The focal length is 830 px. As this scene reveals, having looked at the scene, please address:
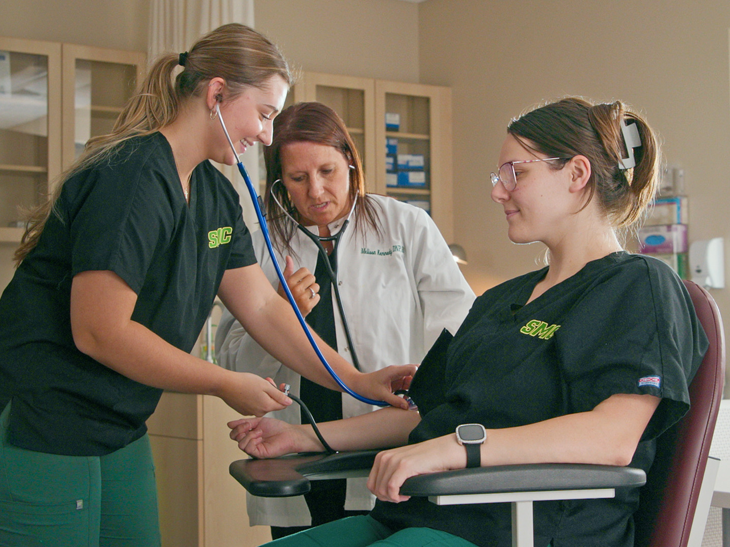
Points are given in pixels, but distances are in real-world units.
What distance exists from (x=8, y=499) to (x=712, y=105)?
327cm

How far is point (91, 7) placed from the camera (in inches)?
162

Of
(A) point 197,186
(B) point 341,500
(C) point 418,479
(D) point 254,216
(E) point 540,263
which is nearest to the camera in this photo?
(C) point 418,479

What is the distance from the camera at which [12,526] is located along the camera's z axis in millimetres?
1244

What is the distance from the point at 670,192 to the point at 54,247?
3.04 meters

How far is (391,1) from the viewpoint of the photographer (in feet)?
16.6

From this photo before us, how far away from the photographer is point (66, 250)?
50.7 inches

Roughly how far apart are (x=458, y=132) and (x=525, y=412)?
12.4 feet

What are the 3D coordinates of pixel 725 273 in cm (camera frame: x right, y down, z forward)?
(151, 0, 356)

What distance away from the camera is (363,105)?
14.9 ft

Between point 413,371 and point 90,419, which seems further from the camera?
point 413,371

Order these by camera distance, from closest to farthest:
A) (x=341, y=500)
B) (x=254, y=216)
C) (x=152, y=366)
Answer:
(x=152, y=366) < (x=341, y=500) < (x=254, y=216)

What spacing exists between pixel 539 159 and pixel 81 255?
0.73 meters

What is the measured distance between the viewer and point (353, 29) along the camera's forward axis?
4891 millimetres

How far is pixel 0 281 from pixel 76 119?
2.80 feet

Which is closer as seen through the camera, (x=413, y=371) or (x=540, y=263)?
(x=413, y=371)

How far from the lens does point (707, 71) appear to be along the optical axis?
3.61 meters

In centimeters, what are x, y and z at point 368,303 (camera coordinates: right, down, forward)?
(1, 7, 182)

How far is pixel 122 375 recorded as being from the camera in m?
1.31

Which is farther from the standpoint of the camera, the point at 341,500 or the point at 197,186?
the point at 341,500

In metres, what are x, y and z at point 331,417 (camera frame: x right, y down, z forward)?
(-0.07, 0.31, 1.78)

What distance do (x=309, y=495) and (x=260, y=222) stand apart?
1.92 ft

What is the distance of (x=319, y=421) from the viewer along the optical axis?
1786 millimetres
